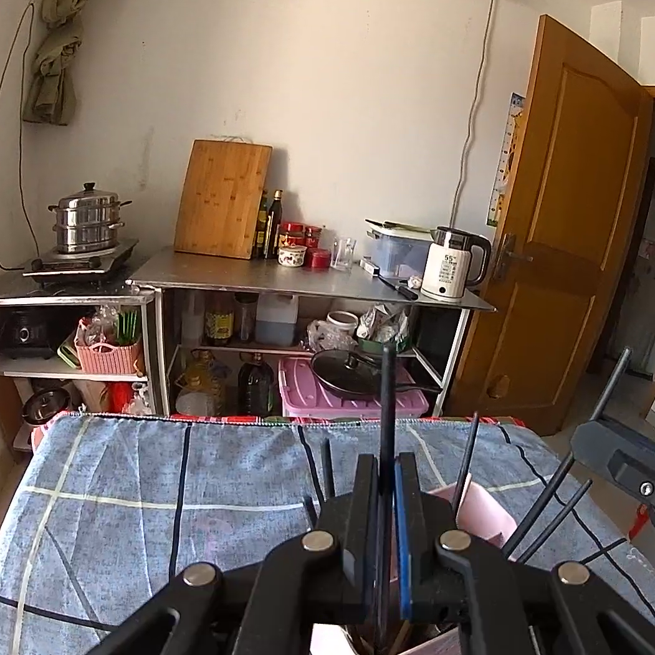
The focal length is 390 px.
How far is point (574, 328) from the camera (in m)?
1.645
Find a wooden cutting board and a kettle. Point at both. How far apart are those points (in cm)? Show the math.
Wooden cutting board: pixel (224, 180), depth ≈ 118.1 cm
Kettle: pixel (449, 258), depth ≈ 118.1 cm
Difference across the image ≈ 84.7 cm
Depth difference = 118.1 - 118.1 = 0.0 cm
Total distance = √(difference across the image² + depth difference²) = √(84.7² + 0.0²) = 84.7 cm
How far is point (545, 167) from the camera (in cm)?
120.9
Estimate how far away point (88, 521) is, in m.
0.285
